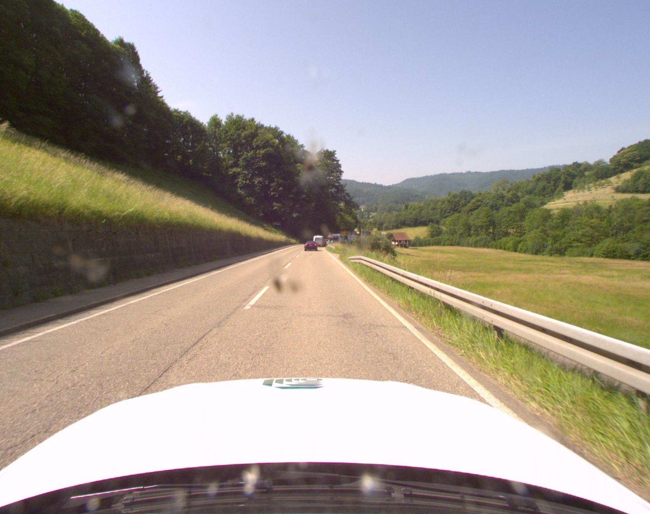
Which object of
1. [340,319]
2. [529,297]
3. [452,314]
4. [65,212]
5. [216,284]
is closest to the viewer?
[452,314]

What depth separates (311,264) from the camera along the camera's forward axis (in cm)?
2344

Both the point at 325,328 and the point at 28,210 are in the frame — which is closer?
the point at 325,328

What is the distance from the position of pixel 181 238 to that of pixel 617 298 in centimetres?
5114

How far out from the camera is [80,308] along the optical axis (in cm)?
784

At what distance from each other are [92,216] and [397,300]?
9.89 metres

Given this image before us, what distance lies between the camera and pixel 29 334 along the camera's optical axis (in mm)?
5864

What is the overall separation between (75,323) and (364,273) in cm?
983

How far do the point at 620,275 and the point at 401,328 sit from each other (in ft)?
272

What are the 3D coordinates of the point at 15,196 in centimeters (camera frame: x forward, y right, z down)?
(816, -758, -145)

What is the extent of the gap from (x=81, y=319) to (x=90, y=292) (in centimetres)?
344

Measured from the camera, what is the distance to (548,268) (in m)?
82.9

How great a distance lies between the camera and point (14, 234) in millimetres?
8019

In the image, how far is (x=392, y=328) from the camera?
22.2ft

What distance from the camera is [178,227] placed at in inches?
729

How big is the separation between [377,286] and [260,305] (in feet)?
14.0

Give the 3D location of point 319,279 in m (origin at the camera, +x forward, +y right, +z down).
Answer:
(14.19, -0.31, 0.85)

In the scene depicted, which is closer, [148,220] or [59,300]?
[59,300]

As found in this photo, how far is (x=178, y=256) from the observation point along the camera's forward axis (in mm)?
18186

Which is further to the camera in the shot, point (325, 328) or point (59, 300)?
point (59, 300)

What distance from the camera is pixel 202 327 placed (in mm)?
6458

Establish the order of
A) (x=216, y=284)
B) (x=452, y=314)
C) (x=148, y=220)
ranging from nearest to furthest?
(x=452, y=314)
(x=216, y=284)
(x=148, y=220)

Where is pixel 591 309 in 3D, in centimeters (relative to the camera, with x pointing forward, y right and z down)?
(4378, 2860, 556)
